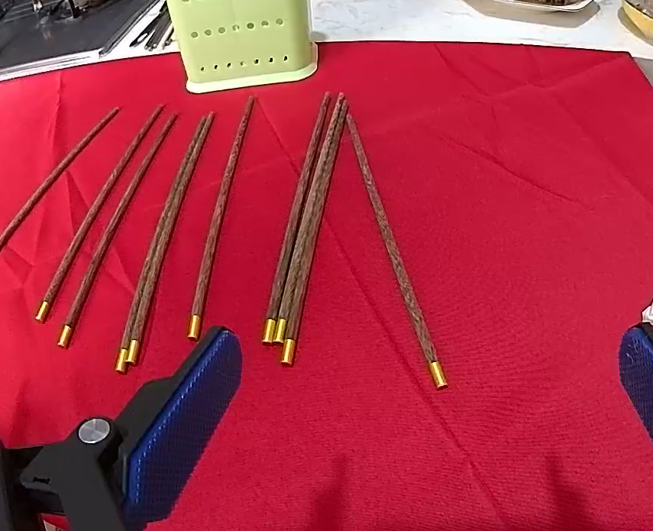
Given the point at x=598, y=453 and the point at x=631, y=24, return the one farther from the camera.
The point at x=631, y=24 is further away.
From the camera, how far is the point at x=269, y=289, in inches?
Around 12 inches.
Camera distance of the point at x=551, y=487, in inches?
Approximately 9 inches.
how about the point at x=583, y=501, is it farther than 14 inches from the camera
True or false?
false
